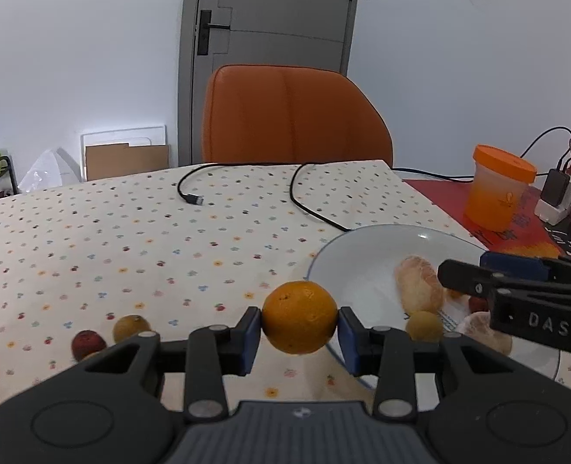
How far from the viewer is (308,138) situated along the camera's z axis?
692 millimetres

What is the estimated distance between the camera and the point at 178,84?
141.5 cm

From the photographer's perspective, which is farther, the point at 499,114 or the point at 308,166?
the point at 499,114

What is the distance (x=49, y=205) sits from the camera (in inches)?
14.07

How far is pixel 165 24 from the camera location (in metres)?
1.25

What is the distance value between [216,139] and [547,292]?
0.50 m

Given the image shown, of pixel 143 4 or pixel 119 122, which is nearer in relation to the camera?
pixel 143 4

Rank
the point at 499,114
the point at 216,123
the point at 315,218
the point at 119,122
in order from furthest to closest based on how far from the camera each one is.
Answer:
the point at 119,122, the point at 499,114, the point at 216,123, the point at 315,218

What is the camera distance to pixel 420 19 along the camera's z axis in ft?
3.33

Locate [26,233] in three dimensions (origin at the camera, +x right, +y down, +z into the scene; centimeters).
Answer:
(-31.1, 0.0, 29.7)

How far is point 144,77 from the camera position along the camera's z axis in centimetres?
135.3

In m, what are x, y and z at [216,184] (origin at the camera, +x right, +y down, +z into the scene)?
(-0.094, -0.065, 0.433)

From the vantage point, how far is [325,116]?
692mm

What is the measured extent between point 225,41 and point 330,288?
1537mm

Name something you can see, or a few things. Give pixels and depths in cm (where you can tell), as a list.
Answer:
- white plate [357, 260]: 26.8 cm
- charger [559, 195]: 44.5 cm
- red lychee [87, 344]: 17.3 cm
- orange chair [296, 117]: 67.1 cm
- brownish fruit [131, 326]

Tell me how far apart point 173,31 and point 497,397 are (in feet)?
5.55

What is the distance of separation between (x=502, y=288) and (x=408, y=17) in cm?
139.1

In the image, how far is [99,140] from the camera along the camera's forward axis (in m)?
1.41
